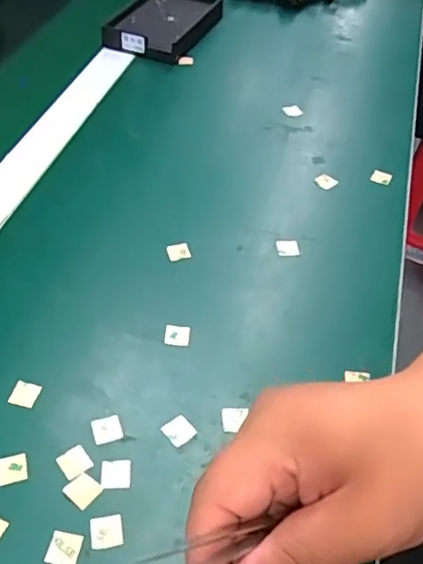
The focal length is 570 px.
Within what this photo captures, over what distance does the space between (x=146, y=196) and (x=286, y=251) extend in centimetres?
12.2

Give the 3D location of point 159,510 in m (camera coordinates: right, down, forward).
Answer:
(-0.027, 0.120, 0.297)

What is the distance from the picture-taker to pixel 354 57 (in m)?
0.665

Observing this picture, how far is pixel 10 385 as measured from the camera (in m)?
0.344

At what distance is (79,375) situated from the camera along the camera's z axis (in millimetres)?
353

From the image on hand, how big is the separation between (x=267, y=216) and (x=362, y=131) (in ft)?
0.554

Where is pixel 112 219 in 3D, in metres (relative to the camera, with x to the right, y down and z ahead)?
(-0.079, -0.049, 0.452)

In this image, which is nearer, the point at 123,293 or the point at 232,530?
the point at 232,530

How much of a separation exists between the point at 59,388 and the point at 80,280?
0.303 ft

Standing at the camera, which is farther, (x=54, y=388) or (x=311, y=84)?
(x=311, y=84)

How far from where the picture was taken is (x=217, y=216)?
450 mm

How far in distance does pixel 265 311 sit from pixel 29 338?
6.24 inches

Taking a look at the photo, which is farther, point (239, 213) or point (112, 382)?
point (239, 213)

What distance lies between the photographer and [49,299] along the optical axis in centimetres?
39.7

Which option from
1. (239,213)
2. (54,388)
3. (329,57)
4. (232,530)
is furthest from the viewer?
(329,57)

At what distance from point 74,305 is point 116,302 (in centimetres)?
2.9

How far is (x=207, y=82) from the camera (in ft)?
1.926

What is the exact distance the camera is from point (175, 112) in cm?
54.8

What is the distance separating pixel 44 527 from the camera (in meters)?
0.288

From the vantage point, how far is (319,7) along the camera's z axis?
0.745 meters

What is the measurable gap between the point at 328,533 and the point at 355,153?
388mm

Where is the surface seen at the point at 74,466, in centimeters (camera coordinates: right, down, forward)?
(-7.5, 10.1, 31.0)

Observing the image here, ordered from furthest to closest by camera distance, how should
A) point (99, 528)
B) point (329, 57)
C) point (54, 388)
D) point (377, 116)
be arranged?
point (329, 57) → point (377, 116) → point (54, 388) → point (99, 528)
